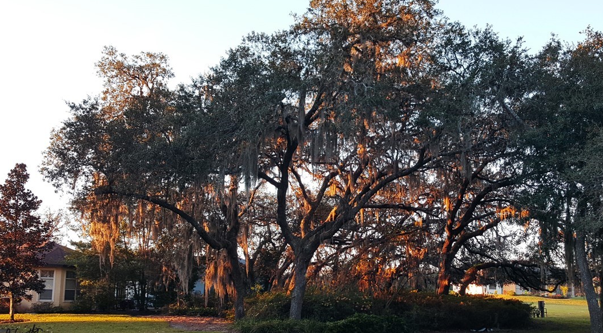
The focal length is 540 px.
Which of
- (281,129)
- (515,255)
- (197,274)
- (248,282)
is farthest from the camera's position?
(197,274)

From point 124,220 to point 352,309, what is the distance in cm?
1417

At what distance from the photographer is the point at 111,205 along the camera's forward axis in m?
19.6

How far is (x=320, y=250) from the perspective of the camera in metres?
23.5

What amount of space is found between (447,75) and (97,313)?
73.5ft

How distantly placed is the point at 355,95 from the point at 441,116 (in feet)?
8.49

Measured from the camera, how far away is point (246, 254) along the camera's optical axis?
84.8ft

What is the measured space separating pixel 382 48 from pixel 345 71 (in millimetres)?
1849

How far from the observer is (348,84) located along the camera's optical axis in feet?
54.5

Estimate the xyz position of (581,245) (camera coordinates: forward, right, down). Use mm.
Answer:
(13581, 7094, 1996)

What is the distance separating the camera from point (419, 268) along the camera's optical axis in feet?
72.6

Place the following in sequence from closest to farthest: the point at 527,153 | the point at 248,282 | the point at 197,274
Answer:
1. the point at 527,153
2. the point at 248,282
3. the point at 197,274

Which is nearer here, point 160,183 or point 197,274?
point 160,183

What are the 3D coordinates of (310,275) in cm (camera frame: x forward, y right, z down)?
(2295, 40, 462)

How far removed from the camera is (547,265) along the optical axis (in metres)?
20.3

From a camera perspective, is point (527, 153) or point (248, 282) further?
point (248, 282)

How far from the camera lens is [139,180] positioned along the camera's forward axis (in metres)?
17.1

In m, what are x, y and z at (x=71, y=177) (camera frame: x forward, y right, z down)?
(17.92, -7.54, 0.37)

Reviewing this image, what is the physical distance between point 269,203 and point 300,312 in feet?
32.1

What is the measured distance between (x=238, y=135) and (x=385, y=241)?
298 inches

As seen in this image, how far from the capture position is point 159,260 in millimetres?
30240

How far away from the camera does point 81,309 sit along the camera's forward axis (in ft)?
97.9

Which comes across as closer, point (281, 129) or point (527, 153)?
point (527, 153)
